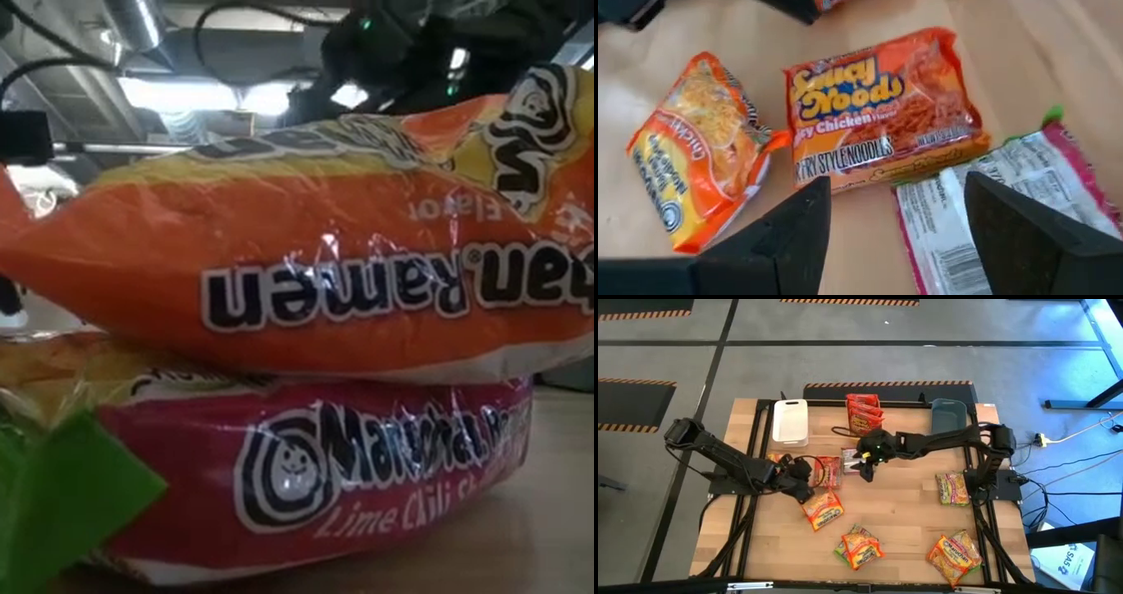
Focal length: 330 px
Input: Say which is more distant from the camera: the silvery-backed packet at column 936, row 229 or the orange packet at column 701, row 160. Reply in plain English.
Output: Out of the silvery-backed packet at column 936, row 229 and the orange packet at column 701, row 160, the one further from the camera is the orange packet.
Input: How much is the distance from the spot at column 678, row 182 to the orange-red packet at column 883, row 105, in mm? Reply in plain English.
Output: The Euclidean distance from the spot at column 678, row 182 to the orange-red packet at column 883, row 105 measures 157 mm.
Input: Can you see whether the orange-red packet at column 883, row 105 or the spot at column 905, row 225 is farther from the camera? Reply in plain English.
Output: Between the spot at column 905, row 225 and the orange-red packet at column 883, row 105, the one that lies farther from the camera is the orange-red packet at column 883, row 105.
